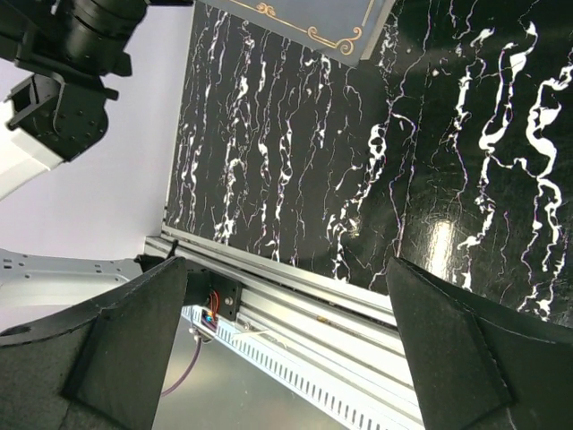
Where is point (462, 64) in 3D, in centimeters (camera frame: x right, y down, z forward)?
(18.1, -16.3, 36.5)

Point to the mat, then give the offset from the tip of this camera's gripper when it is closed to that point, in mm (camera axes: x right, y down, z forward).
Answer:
(347,29), offset (38, -138, 69)

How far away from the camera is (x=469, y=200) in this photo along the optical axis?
0.351m

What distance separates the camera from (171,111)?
2.750 feet

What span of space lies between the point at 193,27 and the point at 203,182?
0.374m

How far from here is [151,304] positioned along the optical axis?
11.0 centimetres

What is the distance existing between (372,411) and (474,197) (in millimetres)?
269

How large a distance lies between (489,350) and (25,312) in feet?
2.949

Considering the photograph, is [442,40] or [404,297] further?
[442,40]

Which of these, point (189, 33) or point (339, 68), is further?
point (189, 33)

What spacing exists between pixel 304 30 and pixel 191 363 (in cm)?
64.6

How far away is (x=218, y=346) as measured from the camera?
2.066ft

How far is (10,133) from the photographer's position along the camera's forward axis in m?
0.302

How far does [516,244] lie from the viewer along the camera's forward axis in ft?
1.046

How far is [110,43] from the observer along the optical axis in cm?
30.1

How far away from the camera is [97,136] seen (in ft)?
1.117

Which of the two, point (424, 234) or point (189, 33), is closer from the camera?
point (424, 234)

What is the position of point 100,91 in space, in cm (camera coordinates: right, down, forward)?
(-17.6, -11.8, 32.3)
